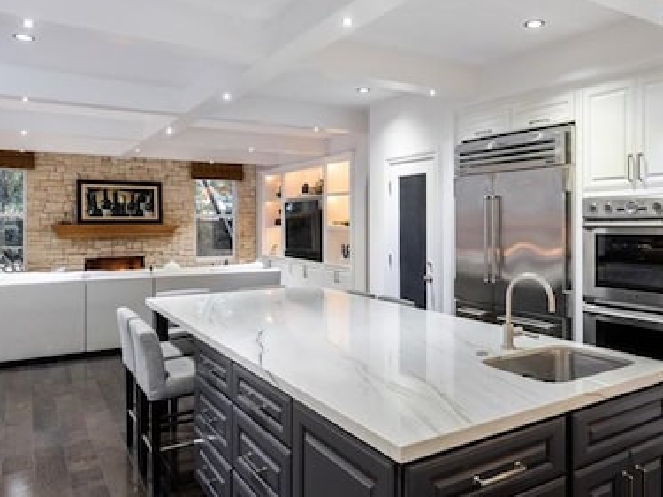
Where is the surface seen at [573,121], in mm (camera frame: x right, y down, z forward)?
(1635, -857, 3657)

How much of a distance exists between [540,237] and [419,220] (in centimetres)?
145

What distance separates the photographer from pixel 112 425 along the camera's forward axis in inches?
160

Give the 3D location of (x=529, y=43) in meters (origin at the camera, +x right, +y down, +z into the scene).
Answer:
(1.37, -1.41, 3.79)

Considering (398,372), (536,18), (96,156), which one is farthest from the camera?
(96,156)

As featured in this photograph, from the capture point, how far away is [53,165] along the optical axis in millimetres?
9648

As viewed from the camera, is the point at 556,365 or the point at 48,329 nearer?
the point at 556,365

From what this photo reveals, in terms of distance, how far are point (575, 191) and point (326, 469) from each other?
9.29 ft

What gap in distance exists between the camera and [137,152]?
868 centimetres

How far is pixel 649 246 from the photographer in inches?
125

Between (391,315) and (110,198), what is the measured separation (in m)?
8.04

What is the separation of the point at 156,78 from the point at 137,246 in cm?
562

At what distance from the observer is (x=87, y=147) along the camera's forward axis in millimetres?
8743

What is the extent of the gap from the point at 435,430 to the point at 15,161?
31.2 ft

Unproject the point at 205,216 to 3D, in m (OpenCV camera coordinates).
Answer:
(-2.28, -0.58, 10.88)

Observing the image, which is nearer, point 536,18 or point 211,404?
point 211,404

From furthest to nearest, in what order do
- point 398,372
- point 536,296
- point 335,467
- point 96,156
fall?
point 96,156 → point 536,296 → point 398,372 → point 335,467

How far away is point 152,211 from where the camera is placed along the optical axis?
10278mm

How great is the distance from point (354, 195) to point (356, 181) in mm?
176

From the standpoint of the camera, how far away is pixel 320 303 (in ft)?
11.8

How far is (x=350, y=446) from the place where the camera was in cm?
149

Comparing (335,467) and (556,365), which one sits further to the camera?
(556,365)

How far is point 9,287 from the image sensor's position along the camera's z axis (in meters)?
5.81
